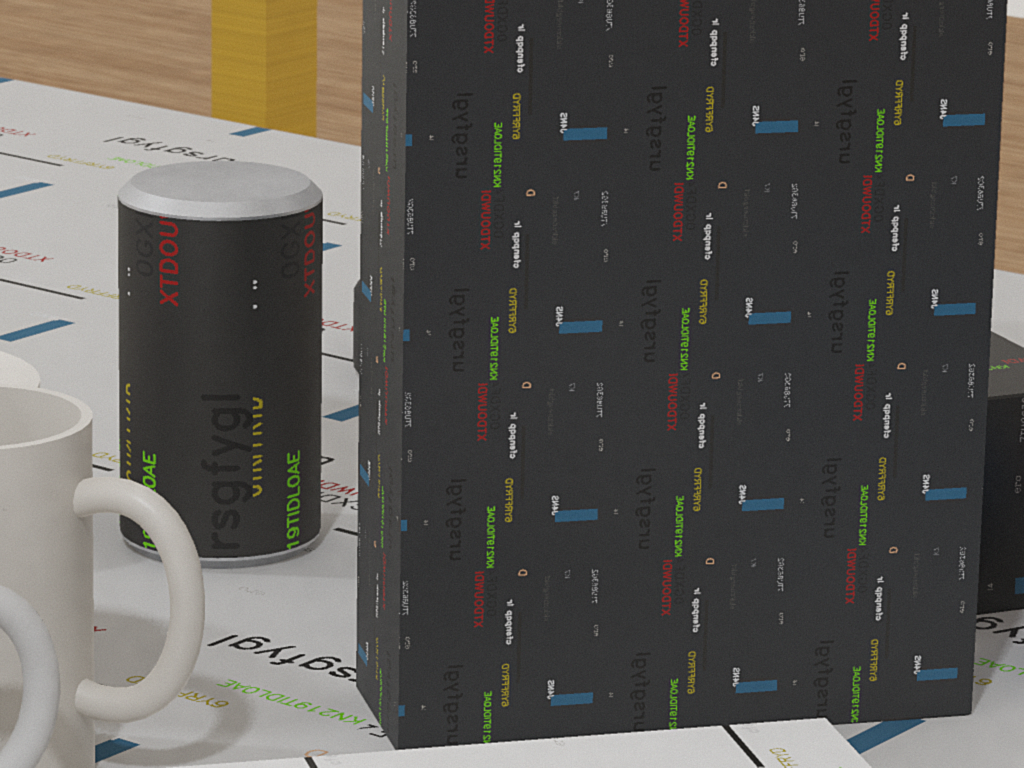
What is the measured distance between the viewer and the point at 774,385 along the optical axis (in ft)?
4.11

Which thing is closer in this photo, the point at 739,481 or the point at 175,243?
the point at 739,481

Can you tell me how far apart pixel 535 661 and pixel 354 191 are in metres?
0.69

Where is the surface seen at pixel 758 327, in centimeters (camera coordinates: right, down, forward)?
(7.0, -1.6, 124.6)

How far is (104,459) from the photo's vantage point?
1.53m

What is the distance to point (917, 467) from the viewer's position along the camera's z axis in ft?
4.17

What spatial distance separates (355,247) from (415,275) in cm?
61.0

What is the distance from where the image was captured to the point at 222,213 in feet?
4.53

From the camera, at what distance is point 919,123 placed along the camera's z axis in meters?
1.24

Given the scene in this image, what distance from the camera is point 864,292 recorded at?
4.104ft

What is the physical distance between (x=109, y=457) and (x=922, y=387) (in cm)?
37.4

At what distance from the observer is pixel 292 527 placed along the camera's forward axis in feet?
4.66

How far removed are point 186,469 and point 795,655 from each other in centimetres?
23.2

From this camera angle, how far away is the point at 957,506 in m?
1.28

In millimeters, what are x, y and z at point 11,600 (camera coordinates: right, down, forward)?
(-131, 57, 1147)

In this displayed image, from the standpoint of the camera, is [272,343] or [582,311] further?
[272,343]
